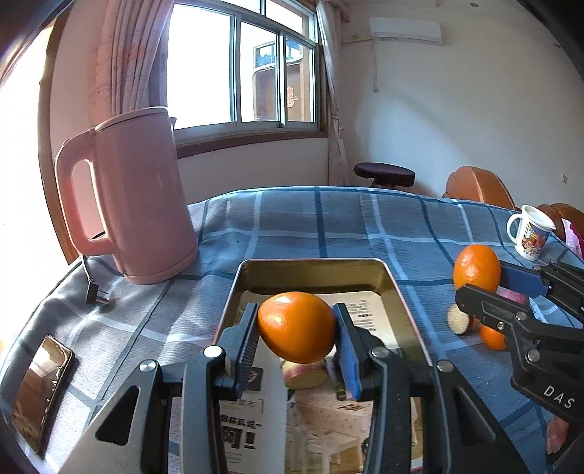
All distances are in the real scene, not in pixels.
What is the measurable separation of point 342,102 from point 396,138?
75.7cm

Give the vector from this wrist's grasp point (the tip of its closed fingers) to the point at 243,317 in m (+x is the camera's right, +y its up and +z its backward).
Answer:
(-0.023, 0.003, 0.030)

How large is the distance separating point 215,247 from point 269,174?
4.521ft

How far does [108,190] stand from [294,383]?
0.290 meters

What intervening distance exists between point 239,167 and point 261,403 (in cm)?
139.0

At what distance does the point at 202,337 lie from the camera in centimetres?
18.7

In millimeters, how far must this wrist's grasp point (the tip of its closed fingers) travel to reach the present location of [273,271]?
109

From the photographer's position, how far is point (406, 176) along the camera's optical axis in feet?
5.993

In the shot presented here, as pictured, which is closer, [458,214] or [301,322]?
[301,322]

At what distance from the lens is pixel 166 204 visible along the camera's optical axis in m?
0.258

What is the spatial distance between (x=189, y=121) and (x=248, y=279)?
1217 millimetres

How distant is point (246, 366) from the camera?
0.259ft

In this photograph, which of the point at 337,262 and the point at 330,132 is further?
the point at 330,132

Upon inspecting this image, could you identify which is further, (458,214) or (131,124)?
(458,214)

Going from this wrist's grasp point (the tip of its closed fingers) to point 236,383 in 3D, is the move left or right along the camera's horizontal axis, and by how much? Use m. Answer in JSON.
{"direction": "left", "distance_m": 0.020}

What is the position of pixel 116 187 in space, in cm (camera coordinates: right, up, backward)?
(-21.6, 7.7, -20.2)

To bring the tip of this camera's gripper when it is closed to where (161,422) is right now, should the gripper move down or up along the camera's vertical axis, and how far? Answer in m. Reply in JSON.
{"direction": "down", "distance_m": 0.022}

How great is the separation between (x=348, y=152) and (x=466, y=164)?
1431mm

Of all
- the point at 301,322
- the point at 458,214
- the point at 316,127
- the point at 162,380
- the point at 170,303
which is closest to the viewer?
the point at 162,380

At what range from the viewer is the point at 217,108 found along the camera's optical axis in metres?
1.140

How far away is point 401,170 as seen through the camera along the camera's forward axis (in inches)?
76.60

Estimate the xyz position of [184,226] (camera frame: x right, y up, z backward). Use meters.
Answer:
(-0.159, 0.036, -0.300)

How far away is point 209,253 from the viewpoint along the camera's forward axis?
1.079ft

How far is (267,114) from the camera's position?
154.2 cm

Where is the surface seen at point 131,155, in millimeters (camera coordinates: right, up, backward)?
(-193, 114, -197)

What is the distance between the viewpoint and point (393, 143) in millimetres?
2147

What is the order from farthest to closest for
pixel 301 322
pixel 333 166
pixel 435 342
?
pixel 333 166
pixel 435 342
pixel 301 322
